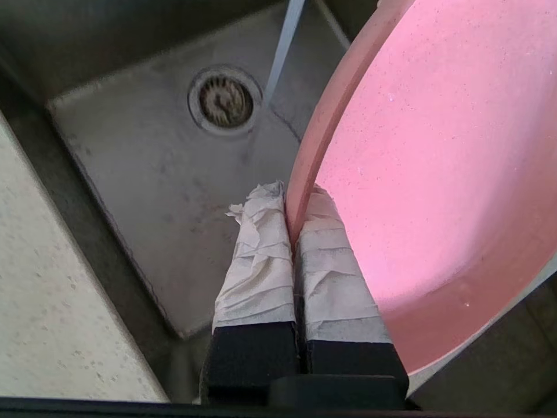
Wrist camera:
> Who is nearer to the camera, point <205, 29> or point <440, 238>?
point <440, 238>
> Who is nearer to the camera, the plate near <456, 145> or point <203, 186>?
plate near <456, 145>
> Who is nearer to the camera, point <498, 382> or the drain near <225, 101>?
drain near <225, 101>
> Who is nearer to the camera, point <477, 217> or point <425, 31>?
point <425, 31>
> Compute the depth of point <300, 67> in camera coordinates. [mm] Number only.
615
